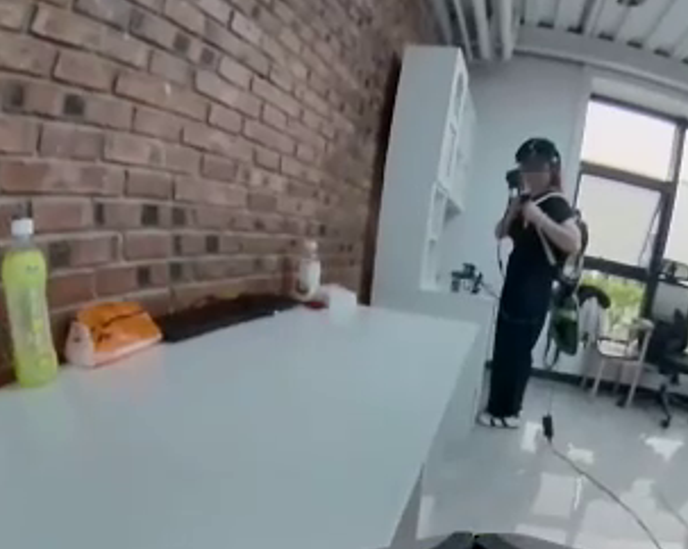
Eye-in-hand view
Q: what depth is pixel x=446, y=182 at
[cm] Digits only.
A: 173
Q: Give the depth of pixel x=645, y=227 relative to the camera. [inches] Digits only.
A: 91
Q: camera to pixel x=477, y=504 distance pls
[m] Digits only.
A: 1.07
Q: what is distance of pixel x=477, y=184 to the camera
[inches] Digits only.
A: 102
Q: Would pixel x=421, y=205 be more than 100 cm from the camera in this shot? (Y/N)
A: Y
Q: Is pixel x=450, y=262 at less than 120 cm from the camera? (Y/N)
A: N
